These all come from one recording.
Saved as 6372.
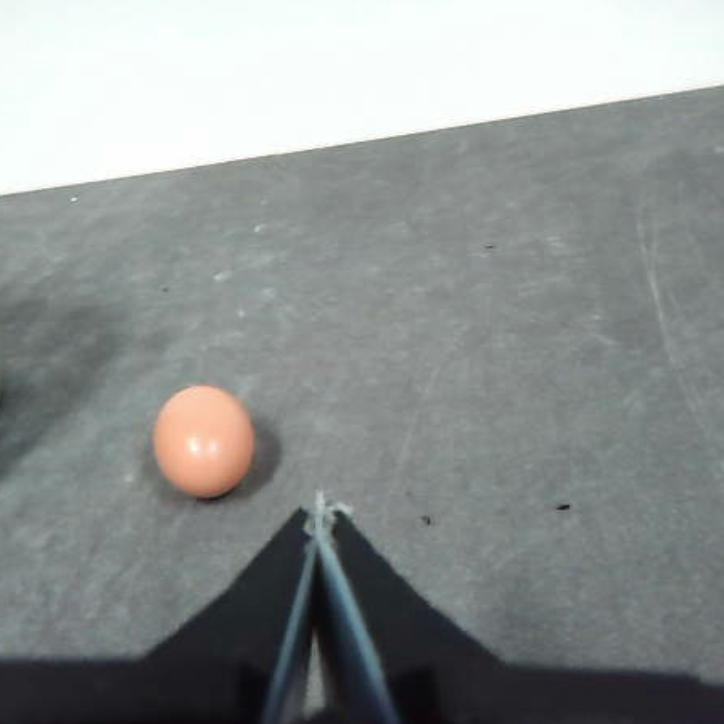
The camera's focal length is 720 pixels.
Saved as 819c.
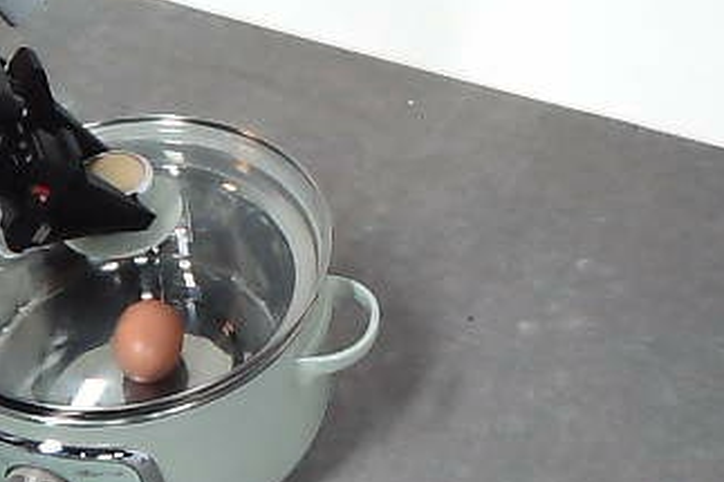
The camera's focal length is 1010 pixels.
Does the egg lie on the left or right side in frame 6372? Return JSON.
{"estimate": "left"}
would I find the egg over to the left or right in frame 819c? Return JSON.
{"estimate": "left"}
